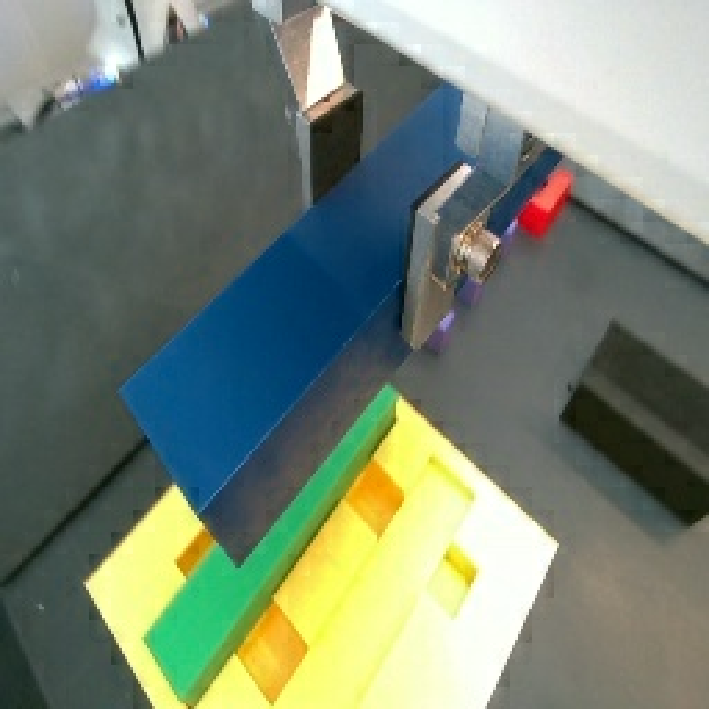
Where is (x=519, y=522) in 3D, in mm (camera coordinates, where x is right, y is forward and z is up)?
(124, 308, -88)

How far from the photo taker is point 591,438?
0.394 m

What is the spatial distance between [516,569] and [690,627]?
155 millimetres

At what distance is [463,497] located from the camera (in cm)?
32.0

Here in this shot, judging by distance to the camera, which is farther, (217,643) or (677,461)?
(677,461)

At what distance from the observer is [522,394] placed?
41.9 cm

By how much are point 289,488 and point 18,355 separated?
0.302 meters

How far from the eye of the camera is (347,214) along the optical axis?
15.8 cm

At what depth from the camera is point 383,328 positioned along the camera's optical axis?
151 millimetres

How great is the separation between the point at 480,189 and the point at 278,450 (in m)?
0.082

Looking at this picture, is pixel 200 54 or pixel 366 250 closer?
pixel 366 250

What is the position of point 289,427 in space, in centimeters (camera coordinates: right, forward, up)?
(-1.7, 12.8, -1.6)

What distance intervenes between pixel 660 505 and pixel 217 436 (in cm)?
40.3

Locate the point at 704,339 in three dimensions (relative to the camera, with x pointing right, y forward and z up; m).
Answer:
(0.375, 0.449, 0.015)

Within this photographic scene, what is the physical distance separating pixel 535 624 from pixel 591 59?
1.131 ft

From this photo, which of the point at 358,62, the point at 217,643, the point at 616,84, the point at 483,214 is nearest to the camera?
the point at 616,84

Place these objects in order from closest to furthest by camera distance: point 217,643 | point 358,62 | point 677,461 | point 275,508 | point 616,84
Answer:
point 616,84 < point 275,508 < point 217,643 < point 677,461 < point 358,62

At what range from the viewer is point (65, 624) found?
1.064 ft

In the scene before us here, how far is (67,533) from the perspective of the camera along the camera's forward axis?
356 mm

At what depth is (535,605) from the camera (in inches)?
13.12

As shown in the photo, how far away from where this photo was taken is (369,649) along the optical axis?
27.5 centimetres

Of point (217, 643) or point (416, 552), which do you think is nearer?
point (217, 643)

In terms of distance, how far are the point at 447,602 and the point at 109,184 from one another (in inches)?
14.38
